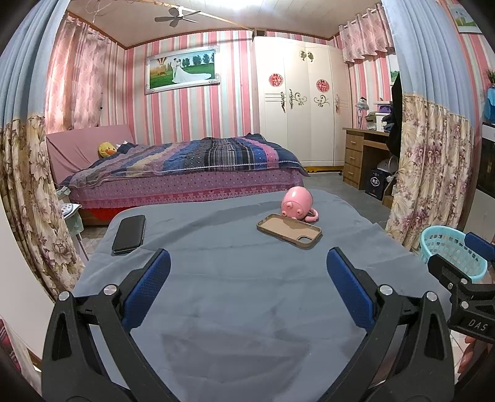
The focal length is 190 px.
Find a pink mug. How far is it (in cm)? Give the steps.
Pixel: (297, 204)
Edge pixels: (297, 219), (306, 188)
Size in the image = √((306 - 297)² + (219 - 188)²) = 32 px
True size ≈ 8.4 cm
Distance from the camera = focal length × true size / size in the image = 190 × 8.4 / 32 = 49.9 cm
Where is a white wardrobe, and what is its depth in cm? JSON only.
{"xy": [303, 108], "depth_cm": 253.8}
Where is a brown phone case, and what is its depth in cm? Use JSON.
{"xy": [289, 230], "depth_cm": 43.7}
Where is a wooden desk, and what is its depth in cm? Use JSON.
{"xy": [365, 155], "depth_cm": 191.3}
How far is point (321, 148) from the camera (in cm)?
277.0
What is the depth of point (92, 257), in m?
0.330
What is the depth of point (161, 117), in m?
2.884
